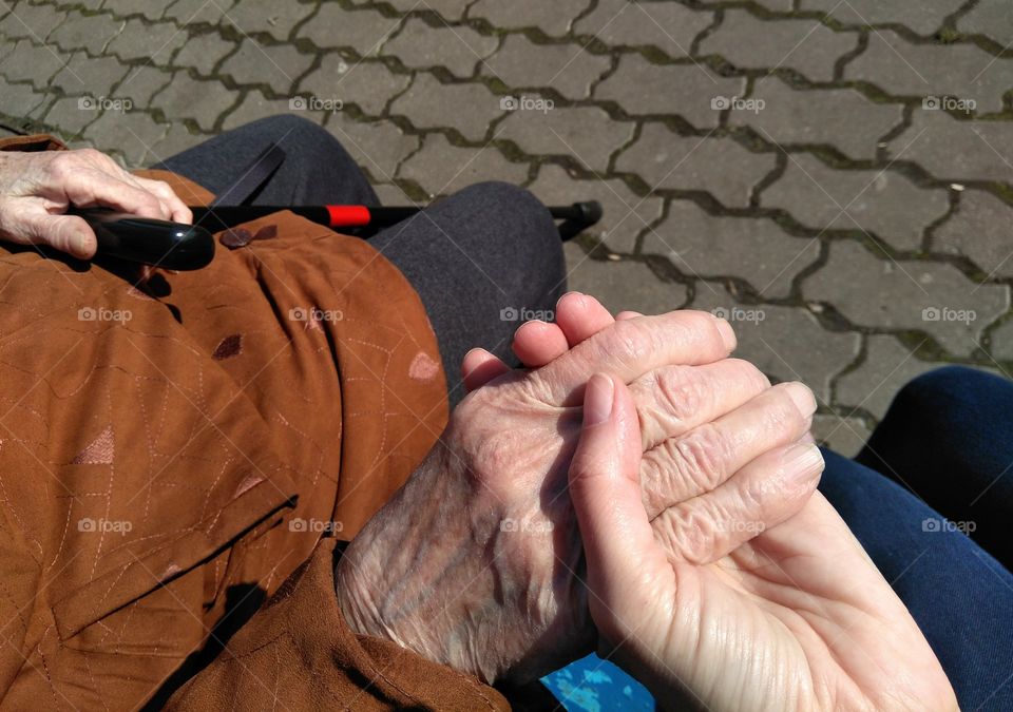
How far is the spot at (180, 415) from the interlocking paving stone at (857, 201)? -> 3.1 feet
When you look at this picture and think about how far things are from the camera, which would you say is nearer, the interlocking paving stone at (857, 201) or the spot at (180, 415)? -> The spot at (180, 415)
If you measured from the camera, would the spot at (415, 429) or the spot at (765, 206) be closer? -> The spot at (415, 429)
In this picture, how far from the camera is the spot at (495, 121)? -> 5.3 feet
